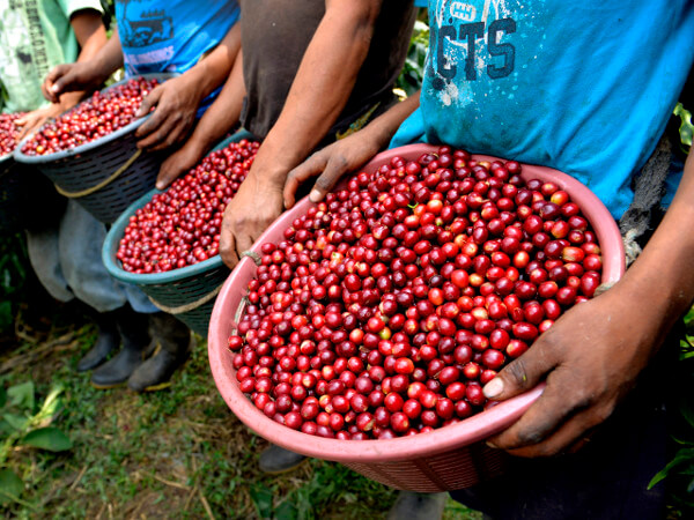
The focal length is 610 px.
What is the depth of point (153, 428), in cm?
121.9
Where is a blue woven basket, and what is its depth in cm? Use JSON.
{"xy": [174, 283], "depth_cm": 87.8}
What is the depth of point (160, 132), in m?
1.082
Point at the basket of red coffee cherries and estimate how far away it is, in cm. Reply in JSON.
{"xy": [406, 311], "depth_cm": 64.2}
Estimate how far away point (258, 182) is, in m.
0.858
